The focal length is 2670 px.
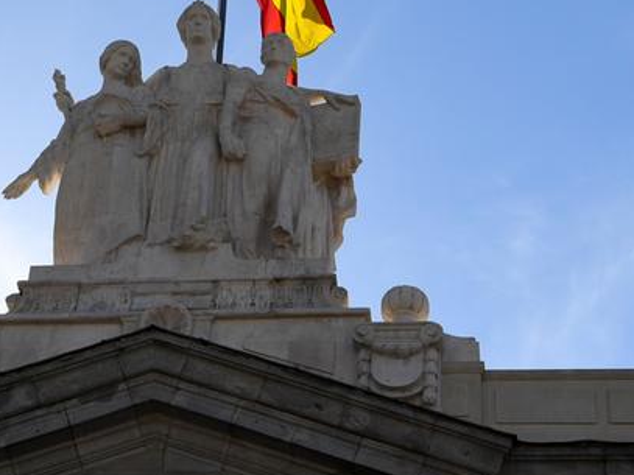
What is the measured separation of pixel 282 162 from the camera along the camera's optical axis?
81.1 feet

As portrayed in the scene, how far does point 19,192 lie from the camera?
992 inches

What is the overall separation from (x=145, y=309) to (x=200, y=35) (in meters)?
3.90

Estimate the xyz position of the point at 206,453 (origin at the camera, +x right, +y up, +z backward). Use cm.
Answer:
(-91, -178, -2195)

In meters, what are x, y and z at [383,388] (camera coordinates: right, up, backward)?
(0.56, -1.26, -22.33)

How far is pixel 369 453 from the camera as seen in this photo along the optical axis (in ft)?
70.8

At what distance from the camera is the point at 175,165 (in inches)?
967

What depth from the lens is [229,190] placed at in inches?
962

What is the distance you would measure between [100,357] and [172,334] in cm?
62

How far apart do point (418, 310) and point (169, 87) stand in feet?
12.7

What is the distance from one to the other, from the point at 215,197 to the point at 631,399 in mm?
4415

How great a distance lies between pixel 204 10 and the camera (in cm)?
2630

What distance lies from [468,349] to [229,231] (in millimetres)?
2619

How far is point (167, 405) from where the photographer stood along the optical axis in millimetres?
21934

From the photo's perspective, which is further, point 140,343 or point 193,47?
point 193,47

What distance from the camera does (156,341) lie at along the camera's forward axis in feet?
72.4

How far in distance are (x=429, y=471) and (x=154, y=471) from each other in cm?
228

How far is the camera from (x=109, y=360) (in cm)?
2206

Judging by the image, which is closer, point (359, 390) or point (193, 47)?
point (359, 390)

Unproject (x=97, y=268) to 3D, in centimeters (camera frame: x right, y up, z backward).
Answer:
(-196, -28, -2383)
